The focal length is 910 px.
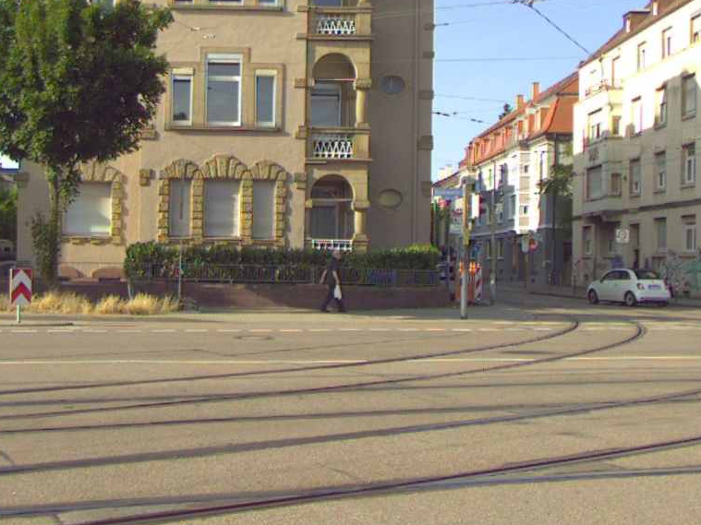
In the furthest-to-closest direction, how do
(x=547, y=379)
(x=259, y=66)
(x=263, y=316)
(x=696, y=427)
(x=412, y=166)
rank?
(x=412, y=166) > (x=259, y=66) > (x=263, y=316) > (x=547, y=379) > (x=696, y=427)

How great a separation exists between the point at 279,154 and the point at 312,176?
250 centimetres

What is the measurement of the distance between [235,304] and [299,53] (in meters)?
10.6

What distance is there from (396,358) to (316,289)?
13.8 m

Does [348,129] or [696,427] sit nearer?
[696,427]

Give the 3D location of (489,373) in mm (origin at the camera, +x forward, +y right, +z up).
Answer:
(11684, 1653, -1298)

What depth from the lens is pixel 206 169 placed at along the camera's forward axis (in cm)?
3016

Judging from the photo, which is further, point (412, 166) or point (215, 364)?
point (412, 166)

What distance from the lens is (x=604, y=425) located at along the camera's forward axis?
8229mm

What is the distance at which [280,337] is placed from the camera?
49.5ft

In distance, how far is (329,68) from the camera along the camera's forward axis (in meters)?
32.8

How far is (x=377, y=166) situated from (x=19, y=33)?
1552 cm

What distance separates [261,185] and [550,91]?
4645 cm

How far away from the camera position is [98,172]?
1235 inches

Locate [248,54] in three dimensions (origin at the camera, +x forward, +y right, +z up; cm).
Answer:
(3028, -342, 670)

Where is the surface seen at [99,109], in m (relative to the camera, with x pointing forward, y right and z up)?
(21.69, -6.18, 3.63)

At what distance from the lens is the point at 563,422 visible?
27.5 ft

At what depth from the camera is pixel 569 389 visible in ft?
34.1

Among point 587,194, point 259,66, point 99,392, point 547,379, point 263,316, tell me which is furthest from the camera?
point 587,194

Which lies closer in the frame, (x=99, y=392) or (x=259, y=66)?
(x=99, y=392)

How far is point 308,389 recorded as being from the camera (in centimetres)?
961

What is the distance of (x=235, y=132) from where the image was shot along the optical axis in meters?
30.2

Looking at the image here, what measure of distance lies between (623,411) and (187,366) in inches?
194
